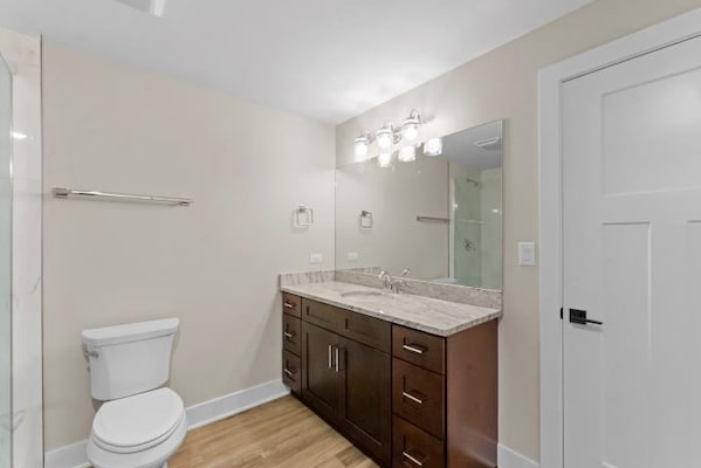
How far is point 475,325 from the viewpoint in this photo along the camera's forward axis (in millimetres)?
1605

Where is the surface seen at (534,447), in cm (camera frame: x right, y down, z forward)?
(93, 107, 160)

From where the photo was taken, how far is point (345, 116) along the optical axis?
2786 millimetres

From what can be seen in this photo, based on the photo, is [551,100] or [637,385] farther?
[551,100]

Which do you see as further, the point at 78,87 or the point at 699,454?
the point at 78,87

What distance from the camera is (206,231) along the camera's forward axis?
7.49ft

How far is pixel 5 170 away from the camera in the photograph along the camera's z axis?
1.56 m

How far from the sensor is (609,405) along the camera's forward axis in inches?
54.6

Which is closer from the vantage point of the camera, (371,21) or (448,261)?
(371,21)

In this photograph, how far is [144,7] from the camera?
1.47 m

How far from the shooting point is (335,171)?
301cm

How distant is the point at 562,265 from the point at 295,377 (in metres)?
1.96

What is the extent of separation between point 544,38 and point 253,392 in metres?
2.90

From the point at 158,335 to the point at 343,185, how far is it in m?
1.81

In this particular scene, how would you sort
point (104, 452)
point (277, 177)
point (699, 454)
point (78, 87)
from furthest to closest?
1. point (277, 177)
2. point (78, 87)
3. point (104, 452)
4. point (699, 454)

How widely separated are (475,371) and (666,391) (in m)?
0.71

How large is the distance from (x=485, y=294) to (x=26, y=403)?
2.47 m

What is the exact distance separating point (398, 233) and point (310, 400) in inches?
54.7

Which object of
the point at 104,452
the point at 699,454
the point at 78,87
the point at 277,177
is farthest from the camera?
the point at 277,177

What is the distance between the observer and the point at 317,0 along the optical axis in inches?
57.1

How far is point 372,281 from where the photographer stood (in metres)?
2.61

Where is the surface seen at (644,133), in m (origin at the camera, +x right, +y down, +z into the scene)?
(1.21, -0.41, 1.31)

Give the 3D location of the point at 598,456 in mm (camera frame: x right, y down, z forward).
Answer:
(1100, 988, 1403)
